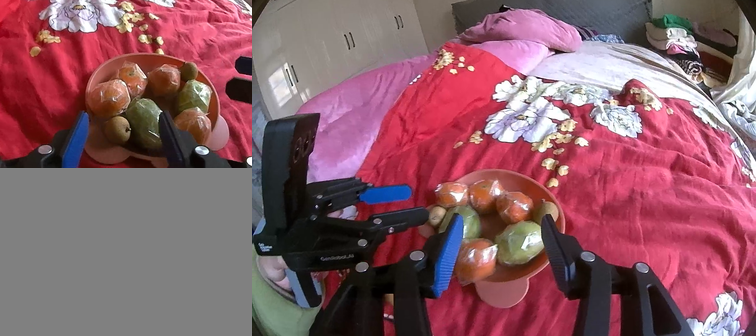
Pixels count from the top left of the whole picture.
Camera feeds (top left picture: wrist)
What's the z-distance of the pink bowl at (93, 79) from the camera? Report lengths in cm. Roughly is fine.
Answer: roughly 20 centimeters
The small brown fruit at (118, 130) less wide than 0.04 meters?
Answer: yes
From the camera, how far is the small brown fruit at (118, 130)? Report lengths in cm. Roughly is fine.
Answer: roughly 15 centimeters
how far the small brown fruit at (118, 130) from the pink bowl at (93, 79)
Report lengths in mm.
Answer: roughly 69 millimeters
